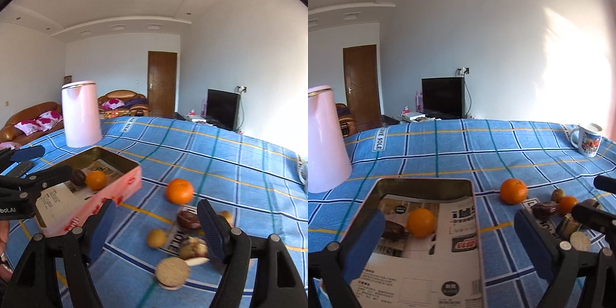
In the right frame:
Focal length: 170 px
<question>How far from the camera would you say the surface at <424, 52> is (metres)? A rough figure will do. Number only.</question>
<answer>2.1</answer>
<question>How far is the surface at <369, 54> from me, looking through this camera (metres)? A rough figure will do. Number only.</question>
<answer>3.2</answer>
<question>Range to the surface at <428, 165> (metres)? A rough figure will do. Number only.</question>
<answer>0.4</answer>
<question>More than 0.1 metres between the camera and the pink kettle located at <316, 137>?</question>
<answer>yes</answer>
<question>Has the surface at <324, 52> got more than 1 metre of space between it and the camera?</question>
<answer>yes</answer>
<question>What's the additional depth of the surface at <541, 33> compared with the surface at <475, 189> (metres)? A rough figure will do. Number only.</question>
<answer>0.7</answer>
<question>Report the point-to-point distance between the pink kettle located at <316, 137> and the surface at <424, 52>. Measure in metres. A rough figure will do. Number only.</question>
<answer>2.4</answer>
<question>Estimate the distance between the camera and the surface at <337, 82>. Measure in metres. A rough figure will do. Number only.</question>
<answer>2.9</answer>
